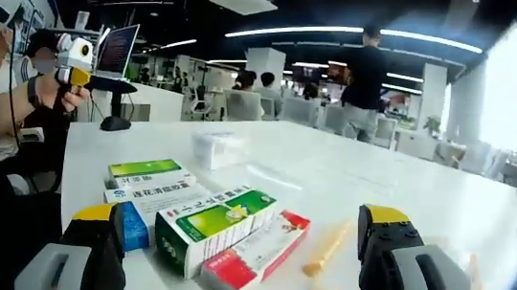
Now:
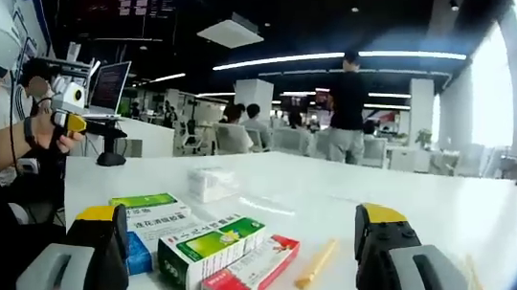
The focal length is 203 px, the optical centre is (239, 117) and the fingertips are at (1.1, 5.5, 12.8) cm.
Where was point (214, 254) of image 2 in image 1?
[218, 232]
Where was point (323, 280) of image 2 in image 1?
[334, 267]
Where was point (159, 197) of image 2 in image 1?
[162, 163]
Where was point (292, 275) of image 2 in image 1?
[300, 259]
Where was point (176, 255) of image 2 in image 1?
[175, 233]
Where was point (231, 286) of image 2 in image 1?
[234, 270]
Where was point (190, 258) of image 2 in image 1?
[190, 238]
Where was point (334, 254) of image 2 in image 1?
[348, 236]
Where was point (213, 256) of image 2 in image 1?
[216, 235]
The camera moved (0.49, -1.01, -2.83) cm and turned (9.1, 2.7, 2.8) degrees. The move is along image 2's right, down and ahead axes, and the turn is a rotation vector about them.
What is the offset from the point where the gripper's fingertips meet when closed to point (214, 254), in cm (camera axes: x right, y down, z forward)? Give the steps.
In image 1: (218, 232)
Lens distortion: too large to triangulate
Depth ~ 15.7 cm
Right of the camera ~ -2.3 cm
Down from the camera ~ 12.7 cm
Offset = (right, down, depth) - fingertips = (-2.3, 12.7, 15.7) - (1.1, 5.5, 12.8) = (-3.4, 7.2, 2.9) cm
Between the fingers? no
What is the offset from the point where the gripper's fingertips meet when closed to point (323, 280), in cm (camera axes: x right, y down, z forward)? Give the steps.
In image 1: (334, 267)
Lens distortion: too large to triangulate
Depth ~ 15.8 cm
Right of the camera ~ 9.3 cm
Down from the camera ~ 18.3 cm
Offset = (right, down, depth) - fingertips = (9.3, 18.3, 15.8) - (1.1, 5.5, 12.8) = (8.2, 12.8, 3.0) cm
Between the fingers? no
